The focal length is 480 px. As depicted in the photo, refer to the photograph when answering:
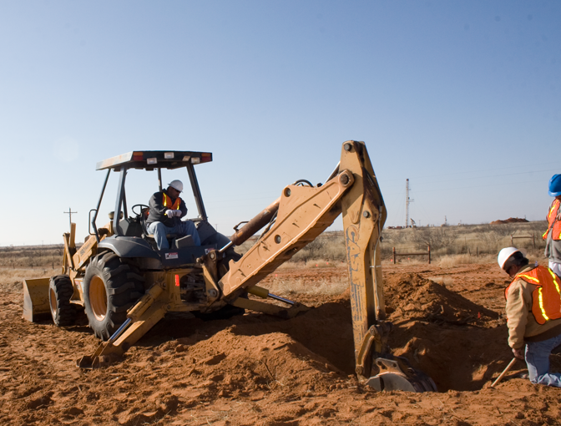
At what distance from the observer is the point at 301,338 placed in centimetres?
655

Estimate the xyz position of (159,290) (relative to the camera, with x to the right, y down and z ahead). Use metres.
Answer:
(-1.73, 1.10, 6.81)

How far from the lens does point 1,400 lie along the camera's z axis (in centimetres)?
480

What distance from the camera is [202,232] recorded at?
768cm

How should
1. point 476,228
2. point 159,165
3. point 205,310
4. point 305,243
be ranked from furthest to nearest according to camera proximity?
point 476,228 > point 159,165 > point 205,310 > point 305,243

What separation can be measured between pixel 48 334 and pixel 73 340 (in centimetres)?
96

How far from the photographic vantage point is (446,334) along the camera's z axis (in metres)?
5.89

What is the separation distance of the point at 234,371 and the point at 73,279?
505 cm

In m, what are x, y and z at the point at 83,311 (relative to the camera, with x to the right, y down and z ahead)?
(-3.83, 1.93, 9.31)

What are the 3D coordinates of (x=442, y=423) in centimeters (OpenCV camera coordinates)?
(109, 141, 322)

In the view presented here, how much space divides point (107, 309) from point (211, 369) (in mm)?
2759

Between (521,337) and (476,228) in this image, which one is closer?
(521,337)

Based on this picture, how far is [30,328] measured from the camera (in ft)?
29.6

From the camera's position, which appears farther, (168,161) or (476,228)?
(476,228)

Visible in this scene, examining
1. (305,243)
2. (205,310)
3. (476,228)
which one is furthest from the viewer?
(476,228)

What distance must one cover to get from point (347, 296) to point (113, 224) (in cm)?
418

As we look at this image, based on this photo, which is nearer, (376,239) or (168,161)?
(376,239)

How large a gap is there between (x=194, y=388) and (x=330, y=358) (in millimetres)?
2122

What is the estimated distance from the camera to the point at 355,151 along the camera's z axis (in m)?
4.60

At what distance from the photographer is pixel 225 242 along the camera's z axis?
7.52m

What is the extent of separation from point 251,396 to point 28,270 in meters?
26.5

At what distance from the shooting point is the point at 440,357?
5.50 m

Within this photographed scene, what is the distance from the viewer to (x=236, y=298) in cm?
710
